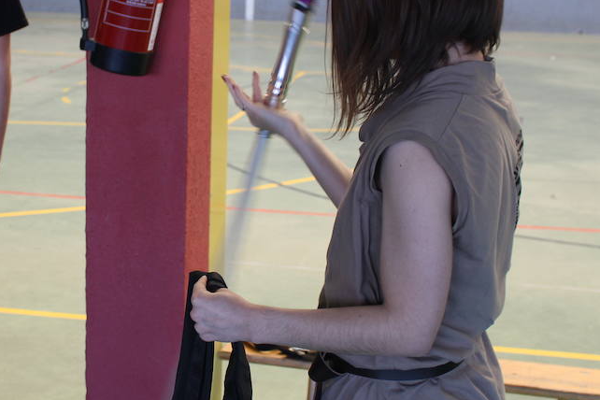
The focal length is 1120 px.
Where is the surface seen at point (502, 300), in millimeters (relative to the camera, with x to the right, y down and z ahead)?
(297, 148, 1708)

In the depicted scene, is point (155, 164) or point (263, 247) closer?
point (155, 164)

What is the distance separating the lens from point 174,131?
3018mm

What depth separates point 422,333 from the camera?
5.08ft

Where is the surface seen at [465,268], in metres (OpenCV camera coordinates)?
(0.23, 0.10, 1.61)

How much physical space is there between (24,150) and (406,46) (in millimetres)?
7117

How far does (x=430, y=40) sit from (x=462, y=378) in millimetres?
500

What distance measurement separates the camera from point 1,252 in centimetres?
583

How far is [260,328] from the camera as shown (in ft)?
5.32

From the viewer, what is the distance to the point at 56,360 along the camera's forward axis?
4468mm

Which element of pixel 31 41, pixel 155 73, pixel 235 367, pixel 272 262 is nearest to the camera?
pixel 235 367

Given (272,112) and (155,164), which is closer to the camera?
(272,112)

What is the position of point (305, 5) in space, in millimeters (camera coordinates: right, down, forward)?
(9, -366, 2112)

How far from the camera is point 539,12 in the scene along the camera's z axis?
1673 cm

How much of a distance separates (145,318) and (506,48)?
39.8ft

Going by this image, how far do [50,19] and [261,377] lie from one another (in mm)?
13691

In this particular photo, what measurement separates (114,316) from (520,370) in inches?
50.4

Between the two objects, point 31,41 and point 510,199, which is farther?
point 31,41

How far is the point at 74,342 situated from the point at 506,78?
8.13 m

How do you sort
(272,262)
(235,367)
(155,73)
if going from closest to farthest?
(235,367) → (155,73) → (272,262)

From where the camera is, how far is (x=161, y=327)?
3.15m

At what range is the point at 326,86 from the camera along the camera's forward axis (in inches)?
447

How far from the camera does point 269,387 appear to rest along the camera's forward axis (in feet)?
14.3
